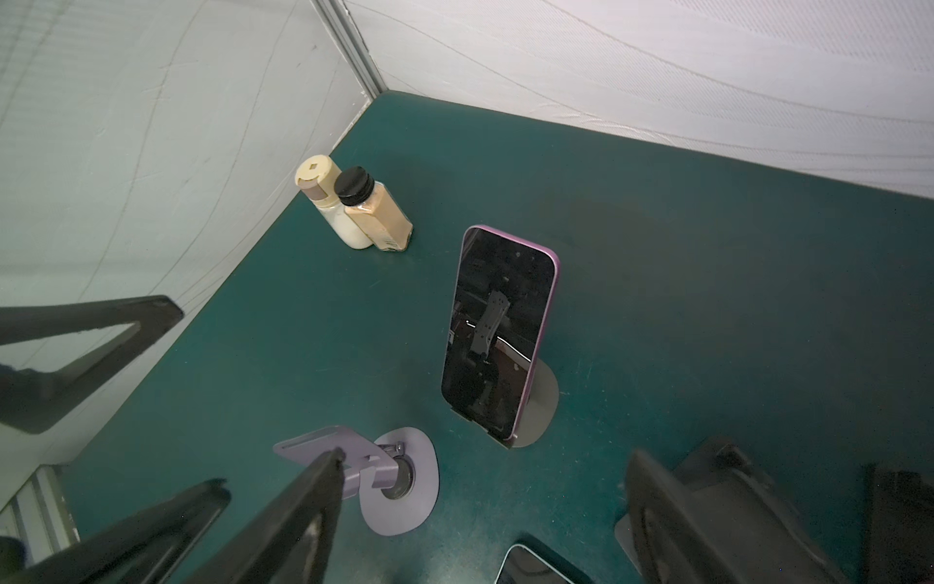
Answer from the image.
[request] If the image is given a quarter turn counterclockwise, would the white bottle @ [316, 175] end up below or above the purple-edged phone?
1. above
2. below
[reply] 2
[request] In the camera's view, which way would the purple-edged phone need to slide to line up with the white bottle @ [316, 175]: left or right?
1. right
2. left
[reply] 2
